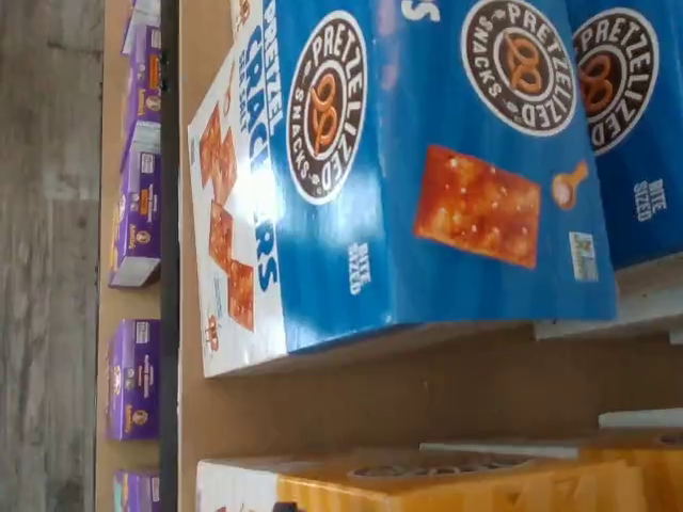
How long would a straight line from the mustard-yellow carton at (448, 485) to the blue box faces at (448, 160) be?
1: 4 centimetres
2: 8 centimetres

2

How long would a straight line from pixel (5, 75) to pixel (63, 97) be?
1: 5 centimetres
2: 9 centimetres
3: 1 centimetre
4: 2 centimetres

2

How long would a straight line from pixel (232, 389) to pixel (56, 134) be?
1: 180 centimetres
2: 375 centimetres
3: 86 centimetres

3

How long would a straight line from pixel (391, 205) to pixel (340, 397) be?
1: 12 centimetres
2: 4 centimetres
3: 7 centimetres
4: 23 centimetres

4

distance camera pixel (232, 389)
1: 112 centimetres
2: 62 centimetres
3: 34 centimetres

3

I'd like the distance from the camera to the mustard-yellow carton at (448, 485).
1: 8 centimetres
2: 14 centimetres
3: 2 centimetres
4: 4 centimetres

2

